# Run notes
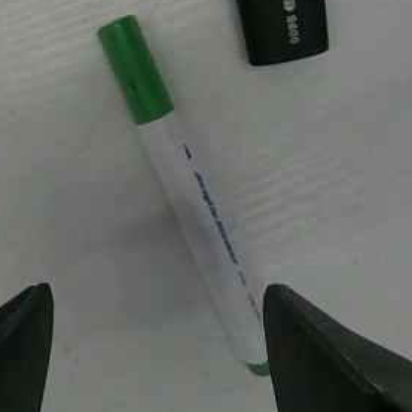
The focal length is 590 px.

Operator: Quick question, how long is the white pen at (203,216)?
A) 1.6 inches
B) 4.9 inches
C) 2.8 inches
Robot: B)
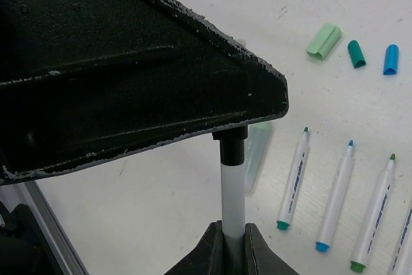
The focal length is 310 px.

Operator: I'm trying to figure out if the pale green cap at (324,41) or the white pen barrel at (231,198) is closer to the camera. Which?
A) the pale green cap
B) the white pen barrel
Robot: B)
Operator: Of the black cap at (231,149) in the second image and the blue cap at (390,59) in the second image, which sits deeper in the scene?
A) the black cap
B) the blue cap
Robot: B)
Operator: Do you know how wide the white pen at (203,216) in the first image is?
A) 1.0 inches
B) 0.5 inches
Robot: B)
